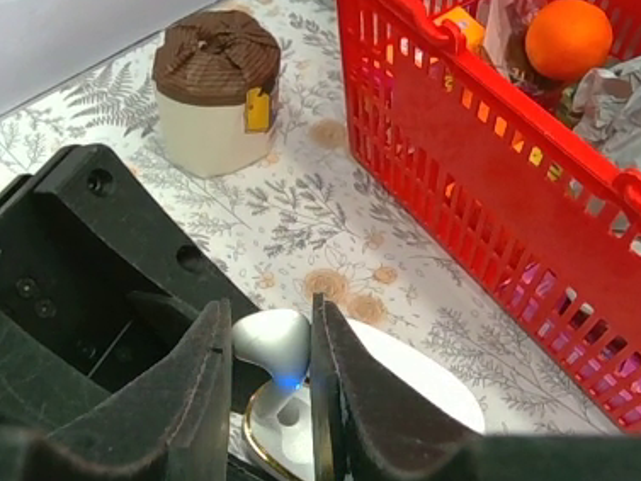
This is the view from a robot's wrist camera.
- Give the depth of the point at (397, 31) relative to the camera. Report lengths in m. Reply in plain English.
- Depth: 0.467 metres.
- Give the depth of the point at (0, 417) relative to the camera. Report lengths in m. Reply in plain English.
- Depth: 0.149 metres.
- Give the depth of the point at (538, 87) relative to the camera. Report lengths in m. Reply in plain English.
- Depth: 0.661 metres.
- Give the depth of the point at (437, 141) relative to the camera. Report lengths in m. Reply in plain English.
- Depth: 0.512 metres.
